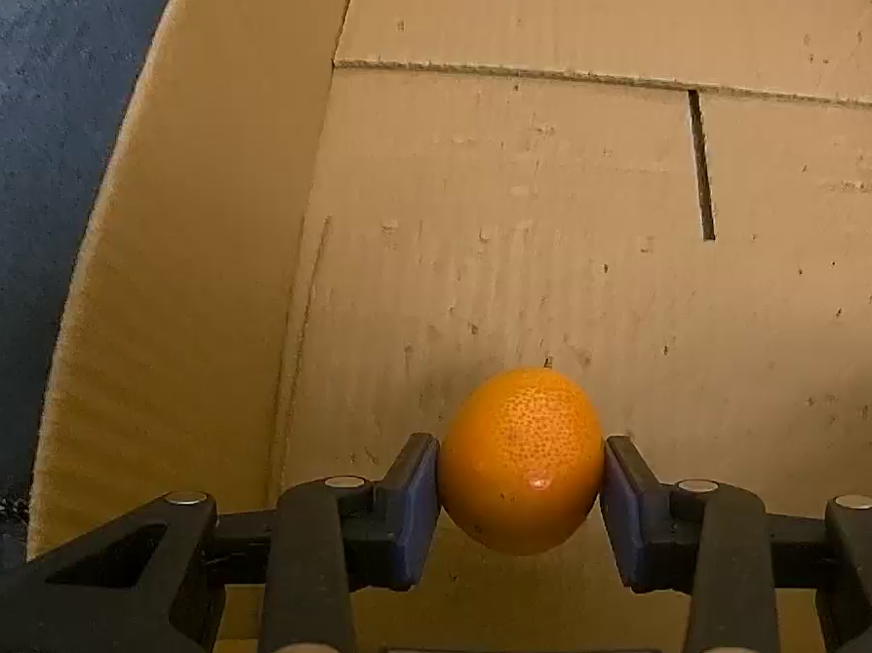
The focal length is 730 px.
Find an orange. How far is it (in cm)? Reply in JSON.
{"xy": [520, 468], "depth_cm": 13.0}
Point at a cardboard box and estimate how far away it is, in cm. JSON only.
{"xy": [709, 63], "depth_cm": 26.6}
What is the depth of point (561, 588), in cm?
18.8
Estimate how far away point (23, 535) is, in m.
0.152
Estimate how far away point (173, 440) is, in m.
0.144
